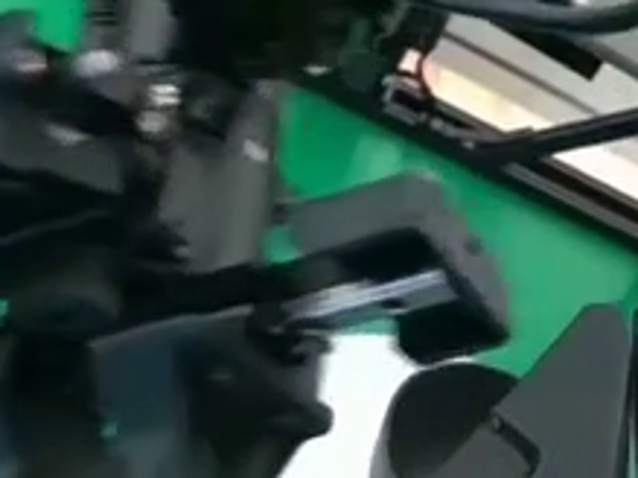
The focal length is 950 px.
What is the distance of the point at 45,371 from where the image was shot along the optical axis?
25.8cm

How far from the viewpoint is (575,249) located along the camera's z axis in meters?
0.852

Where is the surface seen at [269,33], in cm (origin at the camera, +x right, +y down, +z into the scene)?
(-1.2, -5.4, 25.3)

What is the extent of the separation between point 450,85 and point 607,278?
0.252 m

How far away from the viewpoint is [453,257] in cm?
21.2

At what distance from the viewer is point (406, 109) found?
34.88 inches

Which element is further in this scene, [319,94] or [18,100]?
[319,94]

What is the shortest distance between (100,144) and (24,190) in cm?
1.9

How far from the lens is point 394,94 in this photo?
88.7 cm

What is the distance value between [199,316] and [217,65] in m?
0.069

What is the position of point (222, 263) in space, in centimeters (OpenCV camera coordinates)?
(-2.2, 0.6, 24.7)

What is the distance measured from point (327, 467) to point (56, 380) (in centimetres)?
33.4

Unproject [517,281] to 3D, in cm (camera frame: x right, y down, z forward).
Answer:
(16.6, 3.6, 78.1)

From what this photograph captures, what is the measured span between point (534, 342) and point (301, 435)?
52.1cm

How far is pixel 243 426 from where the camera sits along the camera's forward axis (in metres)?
0.235

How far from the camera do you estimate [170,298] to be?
9.52 inches

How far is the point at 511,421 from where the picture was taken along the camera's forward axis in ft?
0.246

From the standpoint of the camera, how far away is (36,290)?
0.235m

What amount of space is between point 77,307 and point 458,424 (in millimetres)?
365
